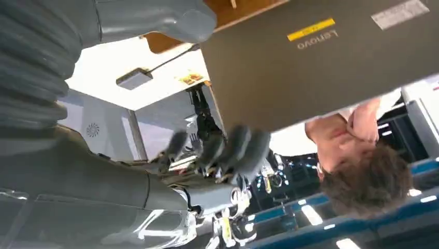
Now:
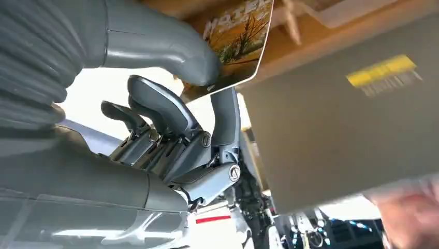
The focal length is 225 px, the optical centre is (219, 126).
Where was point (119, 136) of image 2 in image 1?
[87, 93]
